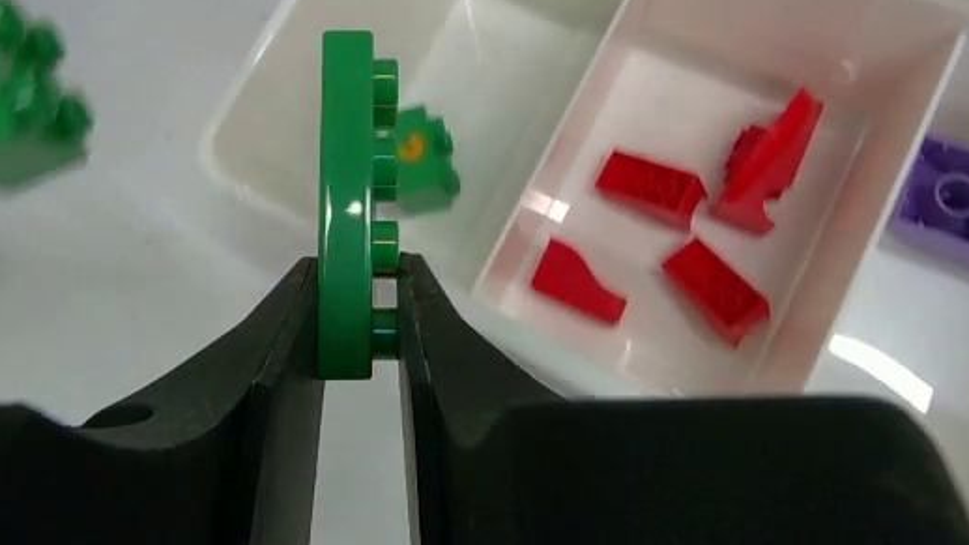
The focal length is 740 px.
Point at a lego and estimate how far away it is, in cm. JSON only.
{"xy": [732, 306], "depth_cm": 23.3}
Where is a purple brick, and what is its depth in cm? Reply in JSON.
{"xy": [940, 206], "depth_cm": 22.5}
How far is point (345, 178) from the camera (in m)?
0.131
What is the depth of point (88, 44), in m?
0.349
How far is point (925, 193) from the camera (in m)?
0.227
